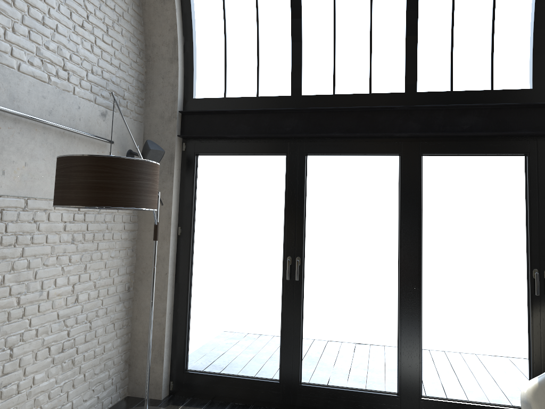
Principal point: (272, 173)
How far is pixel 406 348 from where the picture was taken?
391 centimetres

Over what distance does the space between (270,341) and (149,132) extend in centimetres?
345

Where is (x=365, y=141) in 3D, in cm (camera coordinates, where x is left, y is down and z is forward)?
(-83, -29, 418)

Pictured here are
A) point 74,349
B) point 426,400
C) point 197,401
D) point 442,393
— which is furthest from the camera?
point 442,393

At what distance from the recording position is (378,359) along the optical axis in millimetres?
5724

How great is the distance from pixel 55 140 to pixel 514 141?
357 cm

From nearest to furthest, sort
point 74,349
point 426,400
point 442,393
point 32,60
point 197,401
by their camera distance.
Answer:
point 32,60
point 74,349
point 426,400
point 197,401
point 442,393

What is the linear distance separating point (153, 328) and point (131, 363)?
1.24 feet

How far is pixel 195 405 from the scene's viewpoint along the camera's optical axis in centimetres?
411

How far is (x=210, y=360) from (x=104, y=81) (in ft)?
11.0

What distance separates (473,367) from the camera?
5521 millimetres

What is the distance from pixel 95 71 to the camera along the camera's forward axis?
376 centimetres

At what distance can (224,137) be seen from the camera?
4.43 meters

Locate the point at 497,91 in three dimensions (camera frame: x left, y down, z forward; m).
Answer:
(-1.89, -0.69, 3.95)

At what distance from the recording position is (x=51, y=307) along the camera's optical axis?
3.29m

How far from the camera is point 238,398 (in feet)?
13.8

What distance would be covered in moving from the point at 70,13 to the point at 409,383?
3930 mm

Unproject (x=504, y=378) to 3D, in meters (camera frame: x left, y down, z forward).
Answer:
(-2.54, 2.23, 5.15)

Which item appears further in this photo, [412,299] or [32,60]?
[412,299]

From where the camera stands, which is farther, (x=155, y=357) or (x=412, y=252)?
(x=155, y=357)

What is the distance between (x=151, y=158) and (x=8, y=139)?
137cm

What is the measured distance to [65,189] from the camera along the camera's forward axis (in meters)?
2.44
